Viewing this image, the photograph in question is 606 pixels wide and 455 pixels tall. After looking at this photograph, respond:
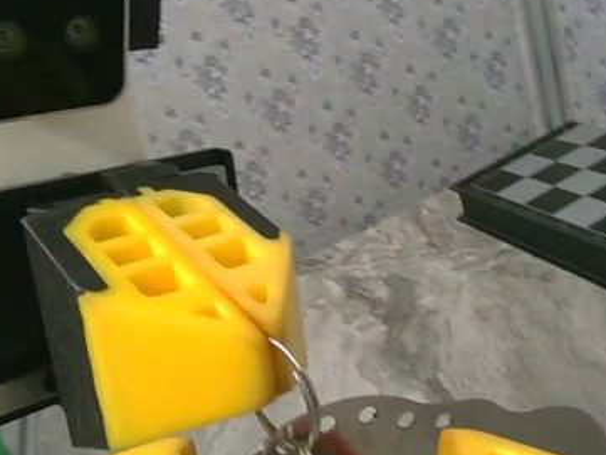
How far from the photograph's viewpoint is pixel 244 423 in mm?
551

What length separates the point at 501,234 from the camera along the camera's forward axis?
66.5cm

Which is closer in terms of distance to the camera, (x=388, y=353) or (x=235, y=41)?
(x=388, y=353)

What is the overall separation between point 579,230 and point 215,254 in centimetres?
48.9

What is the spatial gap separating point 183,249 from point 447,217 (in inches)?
24.66

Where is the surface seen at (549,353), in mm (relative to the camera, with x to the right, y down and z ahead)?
(191, 97, 504)

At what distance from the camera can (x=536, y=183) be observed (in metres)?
0.66

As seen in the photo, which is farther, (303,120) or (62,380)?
(303,120)

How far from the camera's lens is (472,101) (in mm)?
849

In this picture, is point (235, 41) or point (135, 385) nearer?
point (135, 385)

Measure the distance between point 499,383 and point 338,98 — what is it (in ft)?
1.34

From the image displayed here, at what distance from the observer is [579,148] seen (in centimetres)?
69.3

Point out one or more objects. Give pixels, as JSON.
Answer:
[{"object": "keyring", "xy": [313, 402]}]

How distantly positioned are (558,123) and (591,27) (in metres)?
0.15

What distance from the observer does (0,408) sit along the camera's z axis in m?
0.18

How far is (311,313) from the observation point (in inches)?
26.21

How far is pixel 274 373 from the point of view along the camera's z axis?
0.412ft

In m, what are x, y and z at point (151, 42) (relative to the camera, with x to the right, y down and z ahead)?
(-0.044, -0.053, 0.189)
